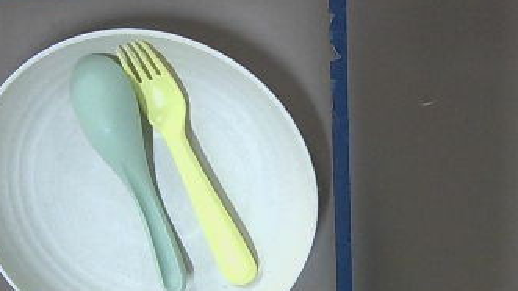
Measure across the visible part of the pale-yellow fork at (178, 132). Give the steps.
Real span ≈ 15.7 cm
Opposite edges: (136, 42), (249, 283)
Span in the image = sqrt((249 - 136)^2 + (283 - 42)^2) = 266 px
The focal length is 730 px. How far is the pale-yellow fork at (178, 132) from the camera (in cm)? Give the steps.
Depth = focal length * real span / span in the image = 730 * 15.7 / 266 = 43.1 cm
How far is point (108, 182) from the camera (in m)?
0.445
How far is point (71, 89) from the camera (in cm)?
40.9
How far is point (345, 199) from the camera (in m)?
0.450
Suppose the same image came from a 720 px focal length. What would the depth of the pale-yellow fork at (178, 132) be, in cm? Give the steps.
Depth = focal length * real span / span in the image = 720 * 15.7 / 266 = 42.5 cm
